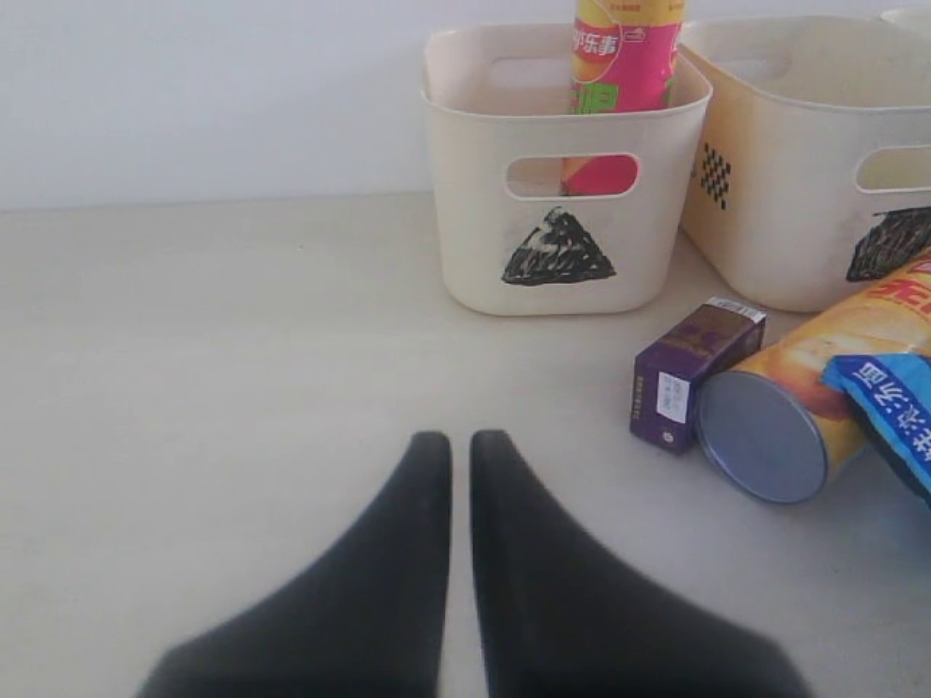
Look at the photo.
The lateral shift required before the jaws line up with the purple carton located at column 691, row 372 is 11.2 centimeters to the right.
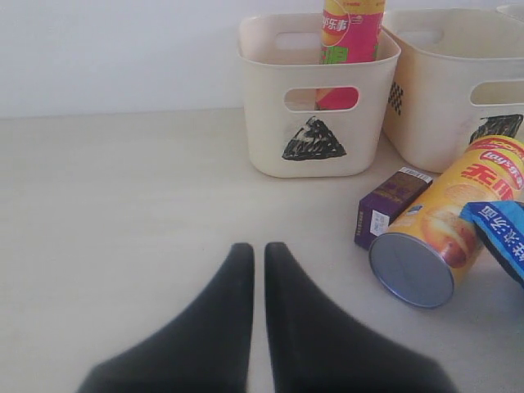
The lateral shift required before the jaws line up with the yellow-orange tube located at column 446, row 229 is 14.2 centimeters to the right.
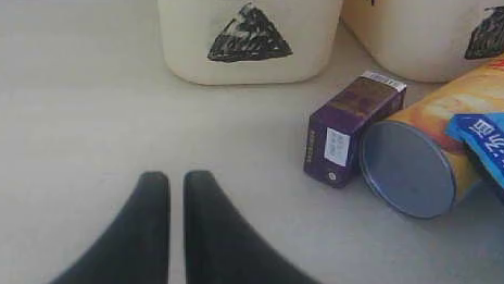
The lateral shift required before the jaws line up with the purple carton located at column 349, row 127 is 11.2 centimeters to the right.
